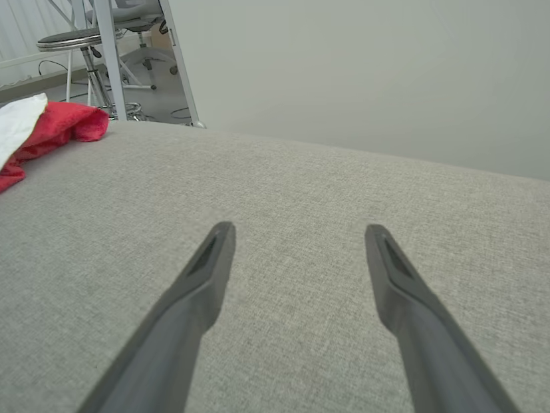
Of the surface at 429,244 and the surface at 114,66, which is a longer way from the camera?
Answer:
surface at 114,66
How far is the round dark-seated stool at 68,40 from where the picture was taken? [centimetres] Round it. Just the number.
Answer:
120
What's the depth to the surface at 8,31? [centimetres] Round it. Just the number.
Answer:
246
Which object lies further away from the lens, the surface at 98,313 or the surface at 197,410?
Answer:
surface at 98,313
